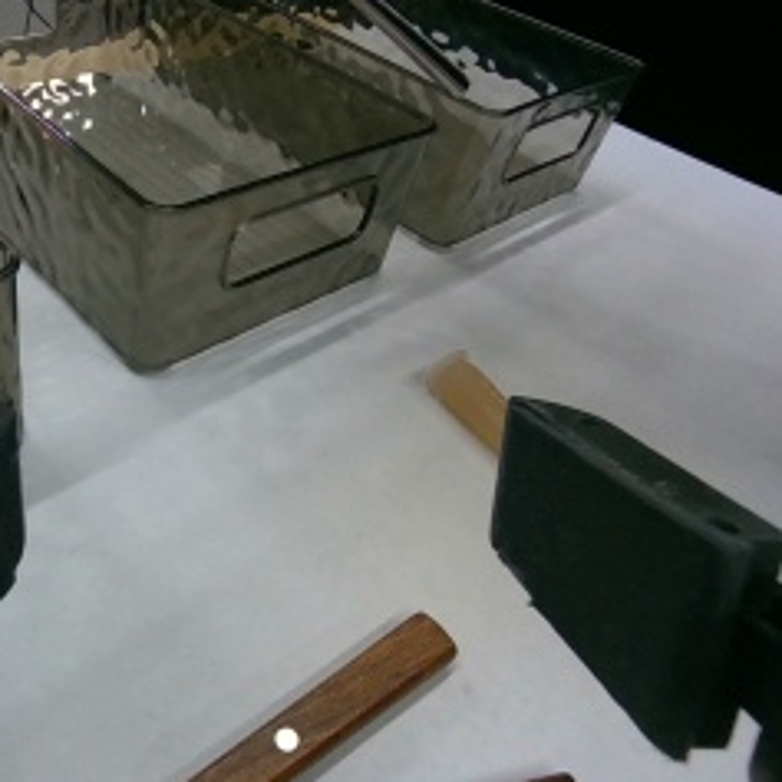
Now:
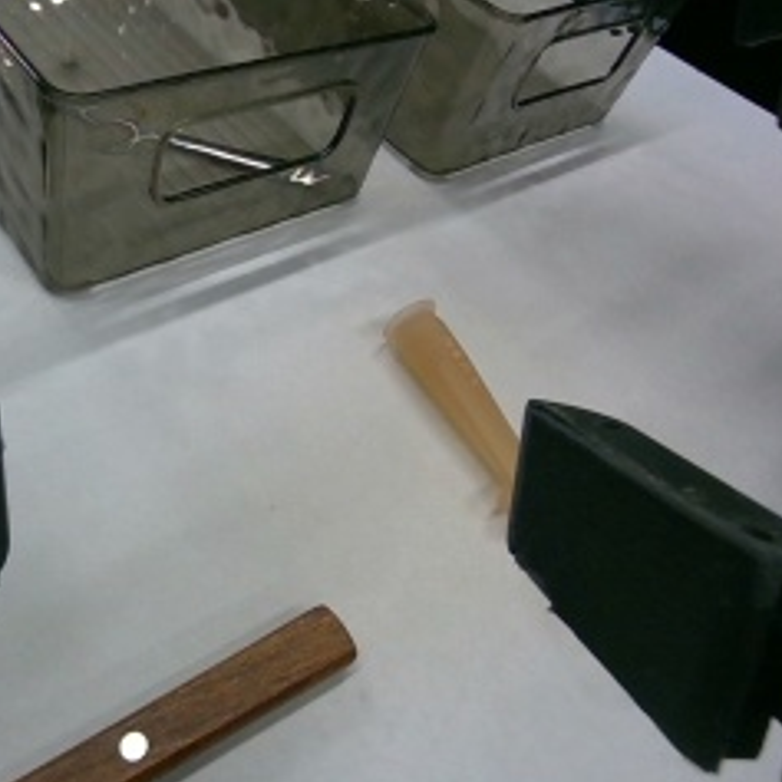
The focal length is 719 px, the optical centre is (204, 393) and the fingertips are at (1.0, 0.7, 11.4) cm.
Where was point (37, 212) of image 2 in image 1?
[128, 305]
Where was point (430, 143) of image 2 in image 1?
[435, 221]
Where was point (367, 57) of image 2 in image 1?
[384, 157]
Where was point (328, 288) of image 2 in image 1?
[370, 349]
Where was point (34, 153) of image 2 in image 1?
[126, 256]
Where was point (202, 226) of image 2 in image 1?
[259, 306]
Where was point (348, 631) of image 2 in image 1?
[446, 632]
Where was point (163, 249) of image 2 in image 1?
[227, 328]
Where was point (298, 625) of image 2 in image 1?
[403, 629]
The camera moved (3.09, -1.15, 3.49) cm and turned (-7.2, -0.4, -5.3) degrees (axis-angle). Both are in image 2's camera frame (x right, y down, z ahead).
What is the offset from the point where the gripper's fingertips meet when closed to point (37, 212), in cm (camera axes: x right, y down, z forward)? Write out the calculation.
Same point in image 1: (128, 305)
Lens distortion: small
With the camera's turn undone = (128, 305) rotated by (7.2, 0.4, 5.3) degrees = (144, 205)
Shift in x = 144 − 37 = 107 px
Pixels from centre = 144 − 204 = -60 px
Depth = (focal length × move right − pixels from centre × move ahead) ÷ shift = (719 × 3.09 − (-60) × 3.49) ÷ 107 = (2221.71 − (-209.4)) ÷ 107 = 2431.11 ÷ 107 = 22.7 cm
Right of the camera = (x − centre x) × depth ÷ focal length = (37 − 204) × 22.7 ÷ 719 = -5.3 cm
Down from the camera = (y − centre y) × depth ÷ focal length = (212 − 393) × 22.7 ÷ 719 = -5.7 cm
From the fingertips = (right, down, depth) − fingertips = (-5.3, -5.7, 22.7) − (1.0, 0.7, 11.4) = (-6.3, -6.4, 11.3) cm
Would the fingertips close on that exact spot? no
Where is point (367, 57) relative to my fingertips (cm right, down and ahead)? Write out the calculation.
Same point in image 1: (384, 157)
Lens distortion: small
With the camera's turn undone = (384, 157) rotated by (7.2, 0.4, 5.3) degrees = (425, 71)
Shift in x = 425 − 367 = 58 px
Pixels from centre = 425 − 204 = 221 px
Depth = (focal length × move right − pixels from centre × move ahead) ÷ shift = (719 × 3.09 − 221 × 3.49) ÷ 58 = (2221.71 − 771.29) ÷ 58 = 1450.42 ÷ 58 = 25.0 cm
Right of the camera = (x − centre x) × depth ÷ focal length = (367 − 204) × 25.0 ÷ 719 = 5.7 cm
Down from the camera = (y − centre y) × depth ÷ focal length = (57 − 393) × 25.0 ÷ 719 = -11.7 cm
From the fingertips = (right, down, depth) − fingertips = (5.7, -11.7, 25.0) − (1.0, 0.7, 11.4) = (4.7, -12.4, 13.6) cm
Would the fingertips close on that exact spot? no
